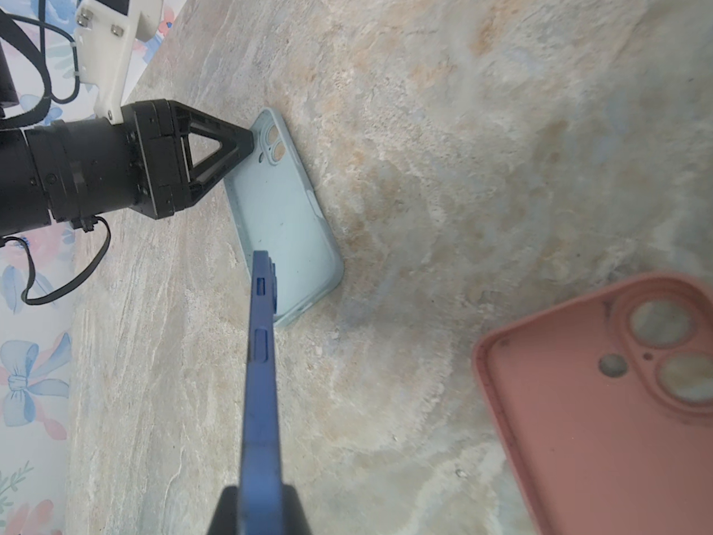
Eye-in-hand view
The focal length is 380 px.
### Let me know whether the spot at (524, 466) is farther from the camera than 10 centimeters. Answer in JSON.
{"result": true}

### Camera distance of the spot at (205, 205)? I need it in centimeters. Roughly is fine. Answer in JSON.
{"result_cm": 35}

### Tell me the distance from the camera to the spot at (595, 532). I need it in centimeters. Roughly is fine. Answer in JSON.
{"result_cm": 16}

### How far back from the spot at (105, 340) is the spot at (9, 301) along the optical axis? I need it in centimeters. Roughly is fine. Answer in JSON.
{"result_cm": 9}

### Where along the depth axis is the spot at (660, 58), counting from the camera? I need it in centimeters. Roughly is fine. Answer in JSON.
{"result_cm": 17}

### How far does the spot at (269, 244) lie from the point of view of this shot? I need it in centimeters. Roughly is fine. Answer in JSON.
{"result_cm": 29}

